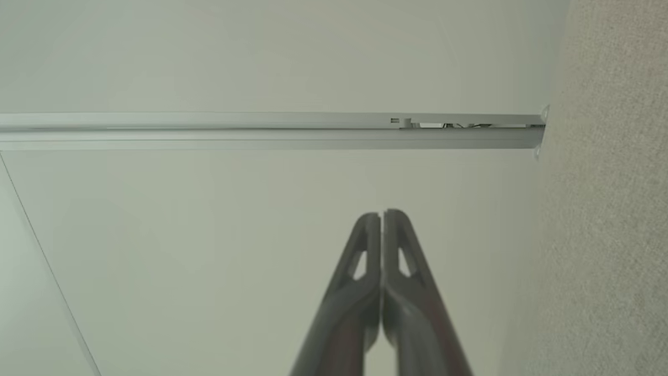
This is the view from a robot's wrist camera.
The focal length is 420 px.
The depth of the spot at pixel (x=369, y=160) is 0.754 m.
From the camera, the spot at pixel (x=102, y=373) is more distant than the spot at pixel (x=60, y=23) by 0.294 m.
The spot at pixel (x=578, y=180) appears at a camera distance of 0.278 m.
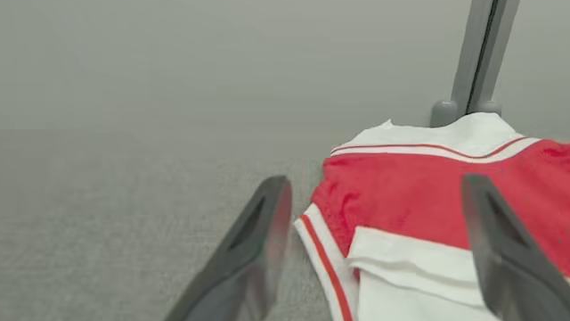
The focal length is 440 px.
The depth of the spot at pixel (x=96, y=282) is 0.208 m.
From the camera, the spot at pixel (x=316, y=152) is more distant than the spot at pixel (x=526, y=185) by 0.048 m.
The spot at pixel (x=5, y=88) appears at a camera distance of 0.699 m.
